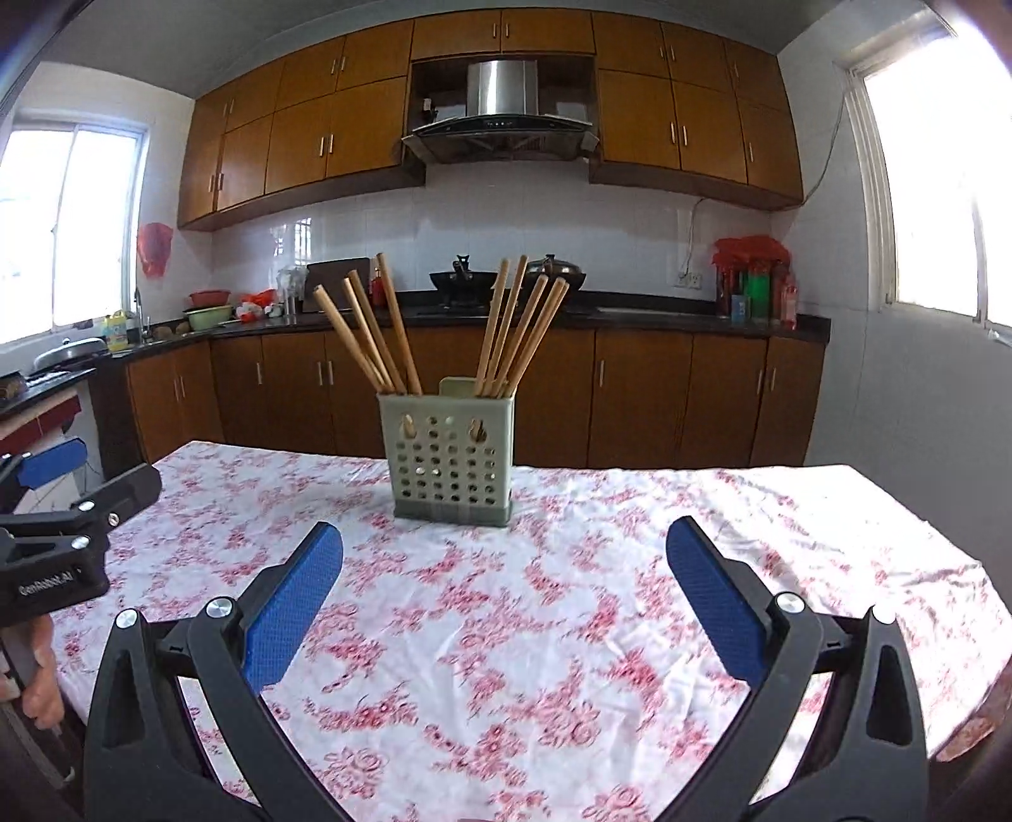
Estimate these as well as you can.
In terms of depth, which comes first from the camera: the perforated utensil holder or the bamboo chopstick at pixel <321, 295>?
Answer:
The bamboo chopstick.
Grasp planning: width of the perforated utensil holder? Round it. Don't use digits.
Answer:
Thirteen centimetres.
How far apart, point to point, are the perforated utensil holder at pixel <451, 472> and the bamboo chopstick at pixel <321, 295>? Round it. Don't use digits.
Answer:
Twenty-one centimetres.
